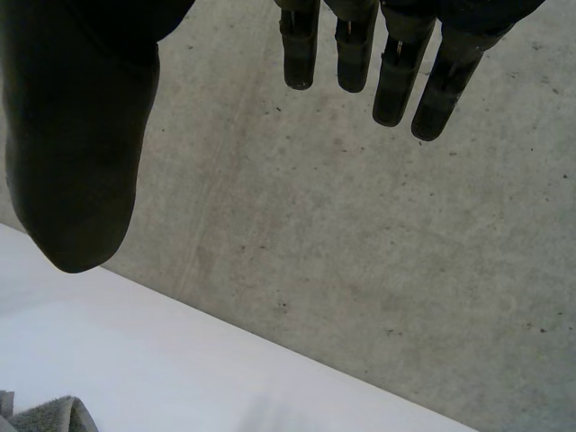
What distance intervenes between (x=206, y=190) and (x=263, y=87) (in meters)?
0.226

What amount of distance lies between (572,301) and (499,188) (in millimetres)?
225

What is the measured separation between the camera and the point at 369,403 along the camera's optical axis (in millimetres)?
606

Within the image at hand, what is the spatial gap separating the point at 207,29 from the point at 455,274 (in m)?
0.654

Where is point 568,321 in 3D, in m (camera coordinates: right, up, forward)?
(0.481, -0.185, 0.595)

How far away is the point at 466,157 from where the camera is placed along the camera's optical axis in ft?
2.005

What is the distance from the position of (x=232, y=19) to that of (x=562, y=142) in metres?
0.623

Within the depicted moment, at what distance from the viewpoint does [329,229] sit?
0.662 meters

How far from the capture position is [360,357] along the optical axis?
66.3 centimetres

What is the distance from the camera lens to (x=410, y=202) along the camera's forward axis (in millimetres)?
632

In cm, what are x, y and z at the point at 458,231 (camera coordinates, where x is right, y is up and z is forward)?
(30.5, -3.3, 61.9)

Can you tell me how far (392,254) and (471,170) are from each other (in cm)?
19.8

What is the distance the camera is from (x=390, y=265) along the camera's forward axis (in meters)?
0.644

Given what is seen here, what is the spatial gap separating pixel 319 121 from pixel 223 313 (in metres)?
0.418

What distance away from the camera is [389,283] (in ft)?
2.120

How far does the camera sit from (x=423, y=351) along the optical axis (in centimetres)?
64.1

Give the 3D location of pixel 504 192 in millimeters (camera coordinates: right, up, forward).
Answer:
(376, 36, 602)

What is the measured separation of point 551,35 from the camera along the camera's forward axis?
58.0 centimetres
